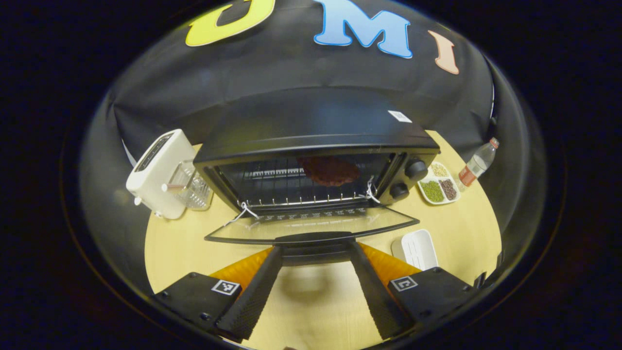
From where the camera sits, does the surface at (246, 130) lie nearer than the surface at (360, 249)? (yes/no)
No

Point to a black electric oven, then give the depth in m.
(316, 126), 0.162 m

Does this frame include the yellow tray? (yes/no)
No

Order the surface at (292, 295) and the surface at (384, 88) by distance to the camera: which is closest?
The surface at (292, 295)

